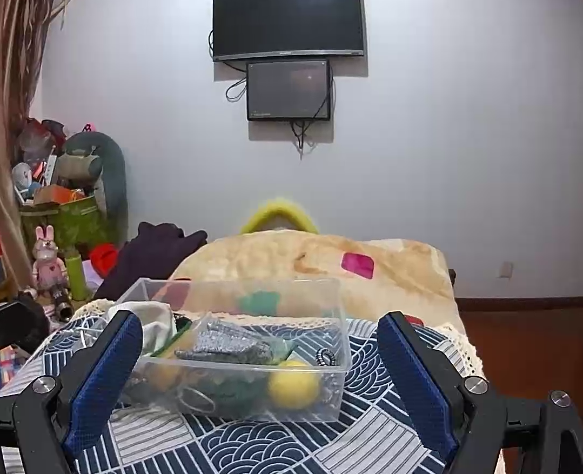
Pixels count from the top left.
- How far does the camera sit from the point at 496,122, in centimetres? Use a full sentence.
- Measured from the camera, the point at 496,122 is 136.2 cm away.
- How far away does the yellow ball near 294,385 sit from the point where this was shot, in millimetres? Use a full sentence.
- The depth of the yellow ball near 294,385 is 249 mm.
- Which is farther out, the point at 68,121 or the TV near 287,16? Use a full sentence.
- In this photo, of the point at 68,121 and the TV near 287,16, the more distant one is the point at 68,121.
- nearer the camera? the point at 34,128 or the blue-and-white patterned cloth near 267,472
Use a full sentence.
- Between the blue-and-white patterned cloth near 267,472 and the point at 34,128, the nearer to the camera turns out to be the blue-and-white patterned cloth near 267,472.
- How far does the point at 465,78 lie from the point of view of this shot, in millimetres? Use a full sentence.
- The point at 465,78 is at a depth of 1325 mm.
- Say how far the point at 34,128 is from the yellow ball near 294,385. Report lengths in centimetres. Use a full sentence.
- A straight line from the point at 34,128 to the yellow ball near 294,385 would be 212.7 cm long.
